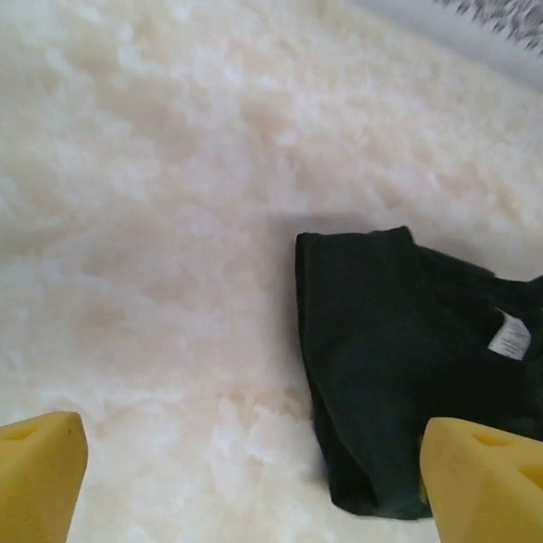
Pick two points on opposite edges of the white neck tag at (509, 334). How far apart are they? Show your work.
Physical size ≈ 2.0 cm
Edge pixels: (498, 331), (530, 342)
Size in pixels = √((530 - 498)² + (342 - 331)²) = 34 px
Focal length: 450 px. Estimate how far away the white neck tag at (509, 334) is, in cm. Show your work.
Distance = focal length · physical size / size in pixels = 450 · 2.0 / 34 = 26.5 cm
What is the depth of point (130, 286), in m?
0.26
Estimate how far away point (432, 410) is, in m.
0.24
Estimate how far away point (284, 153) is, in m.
0.35
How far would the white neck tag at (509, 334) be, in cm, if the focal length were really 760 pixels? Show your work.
Distance = focal length · physical size / size in pixels = 760 · 2.0 / 34 = 44.7 cm
